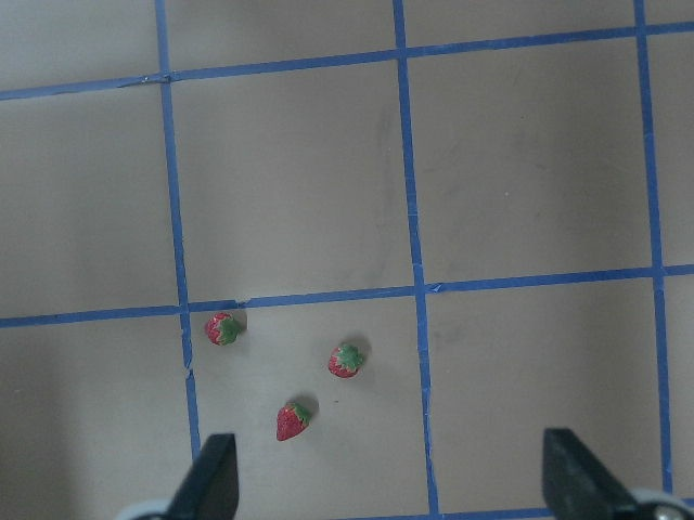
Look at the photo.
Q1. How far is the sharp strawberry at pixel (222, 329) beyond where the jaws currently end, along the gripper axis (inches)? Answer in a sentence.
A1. Only counting the approach direction, the sharp strawberry at pixel (222, 329) is forward of the fingertip plane by 13.1 inches.

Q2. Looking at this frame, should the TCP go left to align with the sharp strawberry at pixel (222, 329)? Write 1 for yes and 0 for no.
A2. 1

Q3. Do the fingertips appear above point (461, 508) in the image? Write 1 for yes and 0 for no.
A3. 1.

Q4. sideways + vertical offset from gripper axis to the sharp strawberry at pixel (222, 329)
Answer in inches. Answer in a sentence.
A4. The in-plane displacement from the gripper axis to the sharp strawberry at pixel (222, 329) amounts to 5.5 inches to the left and 1.7 inches down.

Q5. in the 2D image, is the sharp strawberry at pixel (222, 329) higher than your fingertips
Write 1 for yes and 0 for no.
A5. 1.

